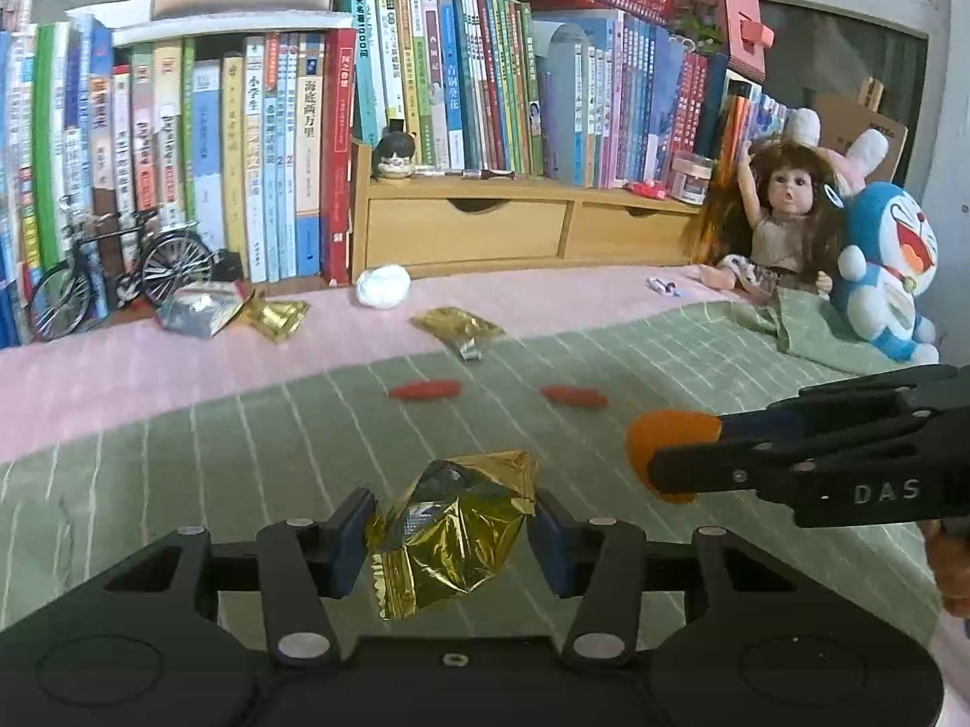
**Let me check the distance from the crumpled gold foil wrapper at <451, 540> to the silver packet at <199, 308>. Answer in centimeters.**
Around 28.9 cm.

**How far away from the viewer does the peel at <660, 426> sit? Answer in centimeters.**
Around 20.1 cm.

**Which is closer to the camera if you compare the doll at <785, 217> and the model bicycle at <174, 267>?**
The model bicycle.

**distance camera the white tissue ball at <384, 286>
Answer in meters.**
Around 0.399 m.

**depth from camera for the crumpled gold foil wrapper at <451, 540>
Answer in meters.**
Around 0.135 m.

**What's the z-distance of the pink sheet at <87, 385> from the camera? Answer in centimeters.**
Around 27.5 cm.

